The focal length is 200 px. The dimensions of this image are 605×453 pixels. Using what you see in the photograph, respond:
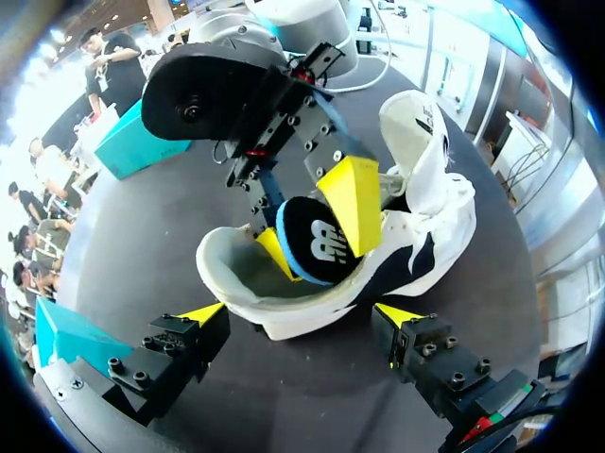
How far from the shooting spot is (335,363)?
164 millimetres

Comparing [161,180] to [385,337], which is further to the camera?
[161,180]

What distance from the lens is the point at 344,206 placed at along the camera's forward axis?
0.253 feet

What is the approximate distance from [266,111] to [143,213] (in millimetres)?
357

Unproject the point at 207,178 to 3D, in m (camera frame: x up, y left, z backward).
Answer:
(0.091, 0.162, -0.312)

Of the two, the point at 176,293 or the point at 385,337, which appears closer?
the point at 385,337

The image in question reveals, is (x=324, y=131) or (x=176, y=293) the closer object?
(x=324, y=131)

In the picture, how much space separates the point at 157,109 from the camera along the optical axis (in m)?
0.076

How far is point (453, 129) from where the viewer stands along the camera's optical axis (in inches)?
12.22

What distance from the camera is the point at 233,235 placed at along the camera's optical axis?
12.7cm

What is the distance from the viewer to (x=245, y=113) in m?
0.103

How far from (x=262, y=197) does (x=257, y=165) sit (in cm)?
2.4

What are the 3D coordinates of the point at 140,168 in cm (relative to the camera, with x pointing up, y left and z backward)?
(16.8, 43.0, -38.8)

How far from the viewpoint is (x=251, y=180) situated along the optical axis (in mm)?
139

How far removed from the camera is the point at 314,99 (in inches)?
3.23

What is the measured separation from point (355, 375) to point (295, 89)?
23.3 cm

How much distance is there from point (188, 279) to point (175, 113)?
8.14 inches
